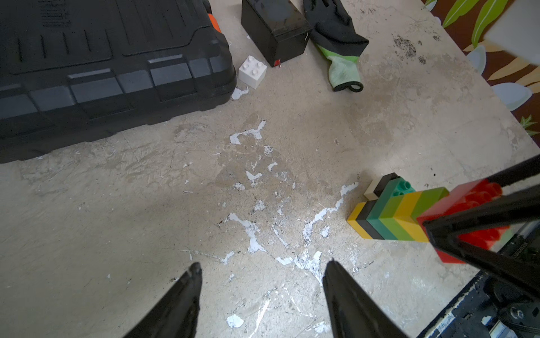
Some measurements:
> What's the approach distance from the fingertips to the case near x=102, y=72?
A: 13.0 centimetres
B: 7.3 centimetres
A
> Of the black box near x=275, y=29 and the giraffe near x=391, y=216, which is nearer to your fingertips?
A: the giraffe
B: the black box
A
> What's the lateral misalignment of the case near x=102, y=72 relative to the jaws?
A: left: 15.2 centimetres
B: right: 15.2 centimetres
A
